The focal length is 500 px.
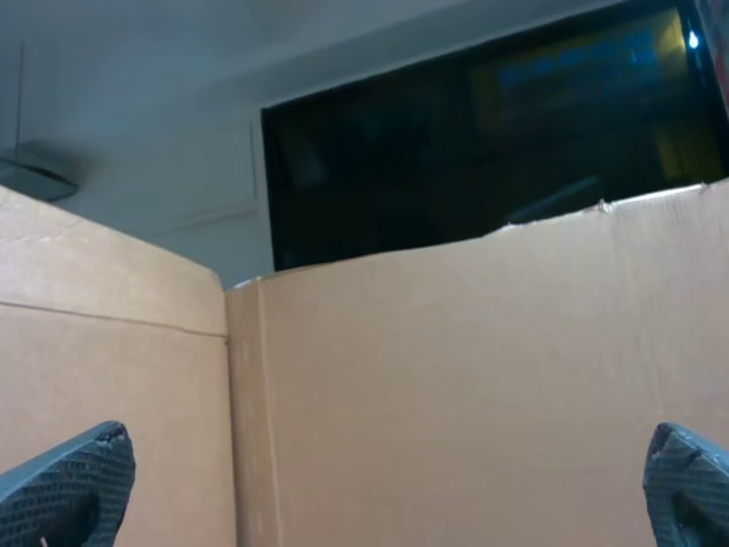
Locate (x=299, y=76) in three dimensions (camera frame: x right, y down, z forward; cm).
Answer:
(-38.3, -117.5, 295.9)

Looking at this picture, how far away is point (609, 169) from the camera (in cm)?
243.4

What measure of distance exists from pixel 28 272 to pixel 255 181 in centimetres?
251.3

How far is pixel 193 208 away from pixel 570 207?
2.237m

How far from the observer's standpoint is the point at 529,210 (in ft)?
8.331

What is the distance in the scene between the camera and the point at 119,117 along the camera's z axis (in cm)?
325.6

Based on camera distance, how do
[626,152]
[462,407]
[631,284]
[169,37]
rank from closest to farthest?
[631,284] → [462,407] → [626,152] → [169,37]

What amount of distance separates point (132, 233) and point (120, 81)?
93.7 cm

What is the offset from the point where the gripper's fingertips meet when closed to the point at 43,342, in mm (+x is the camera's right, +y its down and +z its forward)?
(-405, 53, 533)

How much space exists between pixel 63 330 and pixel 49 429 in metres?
0.125

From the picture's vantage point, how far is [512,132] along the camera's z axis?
2.619 meters

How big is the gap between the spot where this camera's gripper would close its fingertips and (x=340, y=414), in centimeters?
84.7

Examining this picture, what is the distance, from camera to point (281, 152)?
306.0cm

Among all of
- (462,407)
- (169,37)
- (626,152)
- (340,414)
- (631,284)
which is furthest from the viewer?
(169,37)

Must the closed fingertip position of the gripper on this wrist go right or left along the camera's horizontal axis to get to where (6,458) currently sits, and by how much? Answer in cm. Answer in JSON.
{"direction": "left", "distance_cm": 40.4}

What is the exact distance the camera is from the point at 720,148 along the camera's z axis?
225.6 centimetres

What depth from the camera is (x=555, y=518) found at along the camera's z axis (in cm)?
75.0

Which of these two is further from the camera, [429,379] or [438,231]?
[438,231]

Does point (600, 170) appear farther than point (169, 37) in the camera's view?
No

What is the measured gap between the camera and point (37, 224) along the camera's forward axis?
644mm

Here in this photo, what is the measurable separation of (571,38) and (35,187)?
3493mm

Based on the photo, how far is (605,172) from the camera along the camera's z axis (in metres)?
2.441

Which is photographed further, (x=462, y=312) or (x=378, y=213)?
(x=378, y=213)

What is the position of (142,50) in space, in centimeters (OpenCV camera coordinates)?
(-126.3, -126.5, 282.9)

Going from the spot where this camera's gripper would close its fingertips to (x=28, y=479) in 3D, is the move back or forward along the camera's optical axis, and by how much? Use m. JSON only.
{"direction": "back", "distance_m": 0.024}

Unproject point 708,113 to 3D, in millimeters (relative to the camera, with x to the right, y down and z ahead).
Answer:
(1657, -772, 2303)

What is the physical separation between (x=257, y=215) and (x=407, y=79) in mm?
1195
